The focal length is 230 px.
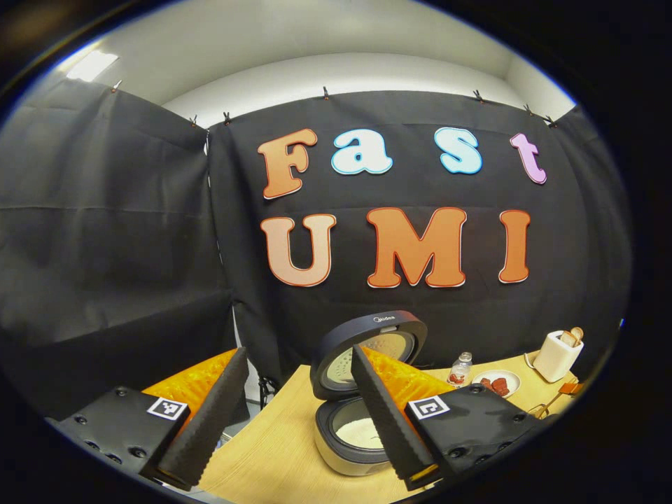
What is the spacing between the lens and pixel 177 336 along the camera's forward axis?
0.596 metres

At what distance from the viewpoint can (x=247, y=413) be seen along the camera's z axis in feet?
3.185

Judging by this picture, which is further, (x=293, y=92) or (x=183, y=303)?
(x=293, y=92)

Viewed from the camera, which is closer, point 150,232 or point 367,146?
point 150,232

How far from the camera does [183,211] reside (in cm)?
72.4

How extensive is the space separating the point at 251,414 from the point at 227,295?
98.1 cm

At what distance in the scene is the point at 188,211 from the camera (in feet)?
2.465

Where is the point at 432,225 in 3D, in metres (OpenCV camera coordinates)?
(0.338, -0.101, 0.725)

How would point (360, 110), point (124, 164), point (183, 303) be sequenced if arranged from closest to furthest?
point (124, 164) → point (183, 303) → point (360, 110)

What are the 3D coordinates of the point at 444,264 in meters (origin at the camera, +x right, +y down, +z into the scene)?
(0.387, 0.050, 0.724)

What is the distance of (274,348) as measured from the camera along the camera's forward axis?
3.320 feet

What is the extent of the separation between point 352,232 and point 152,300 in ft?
2.442

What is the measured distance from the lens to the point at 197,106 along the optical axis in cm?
84.7

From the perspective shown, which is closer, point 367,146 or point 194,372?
point 194,372

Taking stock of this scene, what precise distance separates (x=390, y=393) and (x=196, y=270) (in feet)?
2.924

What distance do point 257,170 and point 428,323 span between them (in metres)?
0.973

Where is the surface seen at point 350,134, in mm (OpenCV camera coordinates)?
(77, -522, 773)

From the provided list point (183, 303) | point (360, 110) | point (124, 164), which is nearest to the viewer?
point (124, 164)

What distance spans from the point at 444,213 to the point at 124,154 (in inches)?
44.53

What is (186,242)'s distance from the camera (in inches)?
28.62

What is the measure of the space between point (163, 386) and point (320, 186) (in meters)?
0.821

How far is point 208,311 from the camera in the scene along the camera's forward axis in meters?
0.787

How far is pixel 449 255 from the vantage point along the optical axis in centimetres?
71.9
